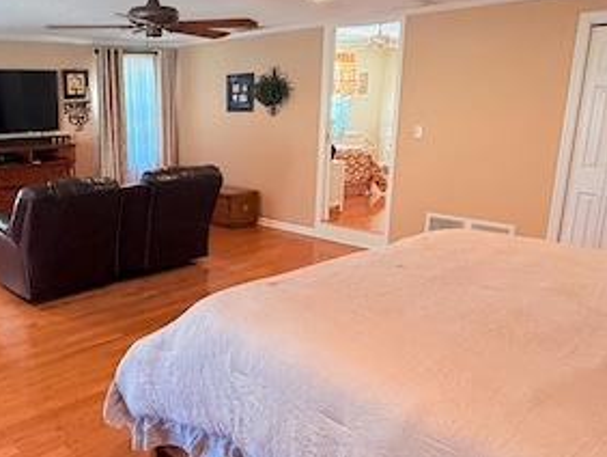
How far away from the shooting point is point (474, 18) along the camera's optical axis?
501 cm

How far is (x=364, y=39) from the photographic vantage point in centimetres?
875

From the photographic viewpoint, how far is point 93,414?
251cm

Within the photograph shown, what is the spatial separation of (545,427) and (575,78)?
12.8ft

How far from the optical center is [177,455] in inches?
76.5

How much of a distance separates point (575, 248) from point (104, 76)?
5333mm

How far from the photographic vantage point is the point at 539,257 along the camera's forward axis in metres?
2.86

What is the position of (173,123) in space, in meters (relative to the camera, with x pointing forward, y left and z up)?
(7.30, 1.84, 1.44)

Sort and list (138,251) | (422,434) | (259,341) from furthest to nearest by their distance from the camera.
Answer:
(138,251) → (259,341) → (422,434)

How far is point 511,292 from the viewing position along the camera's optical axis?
234cm

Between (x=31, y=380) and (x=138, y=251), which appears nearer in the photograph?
(x=31, y=380)

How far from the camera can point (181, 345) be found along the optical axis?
5.92 ft

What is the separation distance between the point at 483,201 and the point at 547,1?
1589mm

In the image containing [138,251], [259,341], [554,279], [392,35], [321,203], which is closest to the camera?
[259,341]

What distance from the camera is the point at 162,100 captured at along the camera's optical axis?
7099 millimetres

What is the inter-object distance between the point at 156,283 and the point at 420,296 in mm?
2762

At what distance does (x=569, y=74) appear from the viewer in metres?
4.71

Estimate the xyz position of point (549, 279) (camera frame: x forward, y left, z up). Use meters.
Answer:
(2.54, -0.93, -0.21)

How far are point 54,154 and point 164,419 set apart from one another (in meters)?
4.79

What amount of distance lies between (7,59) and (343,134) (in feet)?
17.6

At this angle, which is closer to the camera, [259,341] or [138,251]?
[259,341]

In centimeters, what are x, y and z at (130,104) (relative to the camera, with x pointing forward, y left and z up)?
(677, 229, 162)

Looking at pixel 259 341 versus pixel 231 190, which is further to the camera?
pixel 231 190
